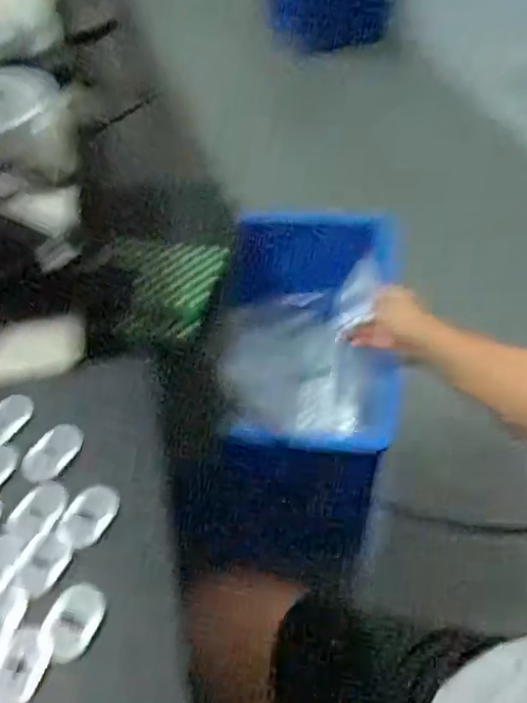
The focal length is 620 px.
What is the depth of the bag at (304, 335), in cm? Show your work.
Edge pixels: (354, 266), (353, 433)
Actual size ≈ 23.6 cm
Apparent size = √((354 − 353)² + (433 − 266)²) = 167 px
Distance = focal length × actual size ÷ apparent size = 620 × 23.6 ÷ 167 = 87.6 cm
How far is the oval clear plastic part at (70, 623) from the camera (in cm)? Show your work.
Edge pixels: (94, 585), (52, 661)
Actual size ≈ 4.6 cm
Apparent size = √((94 − 52)² + (661 − 585)²) = 87 px
Distance = focal length × actual size ÷ apparent size = 620 × 4.6 ÷ 87 = 32.8 cm
